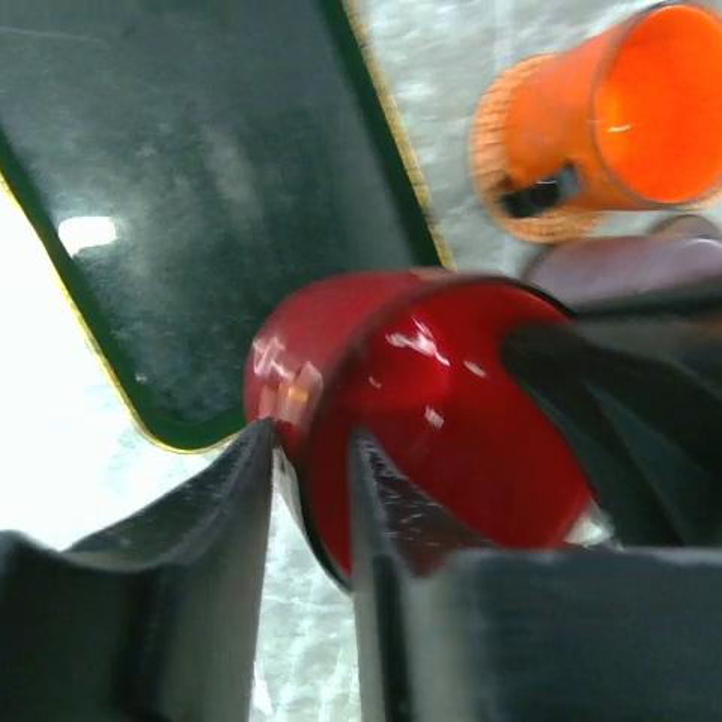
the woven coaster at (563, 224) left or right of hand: right
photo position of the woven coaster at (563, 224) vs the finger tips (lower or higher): higher
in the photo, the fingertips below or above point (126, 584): above
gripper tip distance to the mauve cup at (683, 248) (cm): 22.3
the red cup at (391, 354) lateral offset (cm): 2.5 to the right
